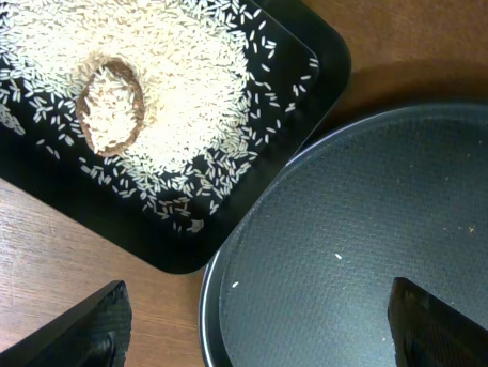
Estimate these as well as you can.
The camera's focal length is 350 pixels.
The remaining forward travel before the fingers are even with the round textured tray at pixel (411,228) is 16 cm.
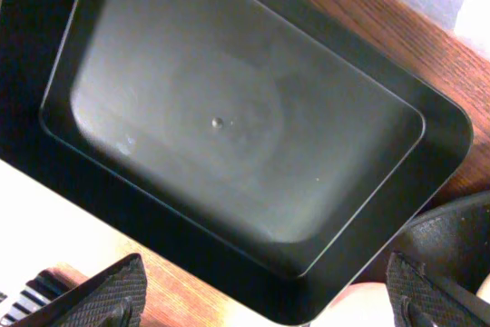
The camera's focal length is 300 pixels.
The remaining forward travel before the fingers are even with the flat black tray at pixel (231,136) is 14 cm.
